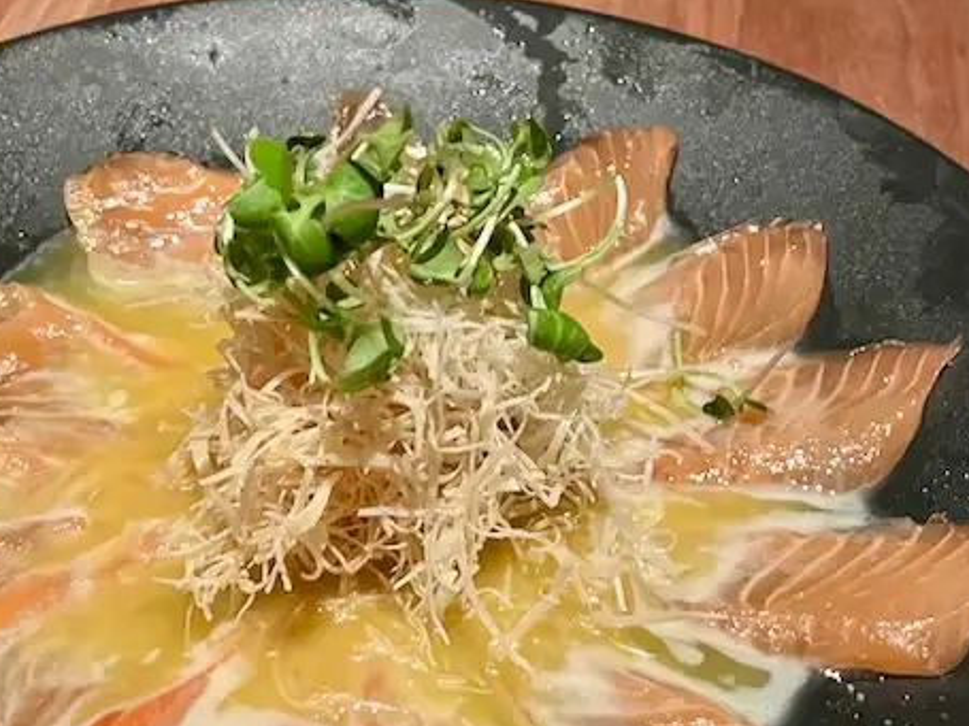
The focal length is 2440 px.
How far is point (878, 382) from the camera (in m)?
0.426
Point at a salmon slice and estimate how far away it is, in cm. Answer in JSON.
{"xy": [876, 590], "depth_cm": 39.7}
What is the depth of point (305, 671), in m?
0.397
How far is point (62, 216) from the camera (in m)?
0.464
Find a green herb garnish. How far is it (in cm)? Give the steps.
Location: (405, 213)
Endpoints: (218, 231), (614, 239)
Span in the image = sqrt((614 - 218)^2 + (239 - 231)^2) = 396 px
Real span ≈ 6.4 cm
Depth = focal length * real span / span in the image = 2440 * 6.4 / 396 = 39.4 cm
